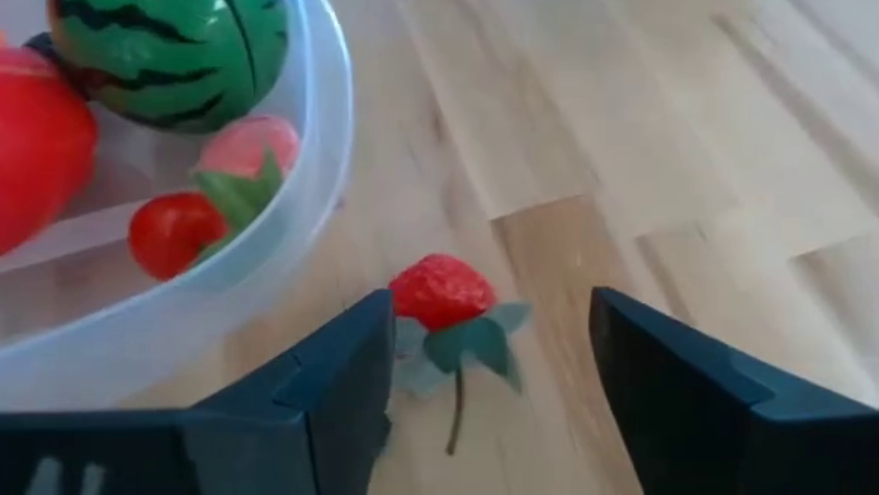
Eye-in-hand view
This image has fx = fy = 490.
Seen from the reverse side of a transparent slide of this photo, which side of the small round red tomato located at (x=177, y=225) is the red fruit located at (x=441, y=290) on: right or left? left
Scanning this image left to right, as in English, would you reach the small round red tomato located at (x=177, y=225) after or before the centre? before
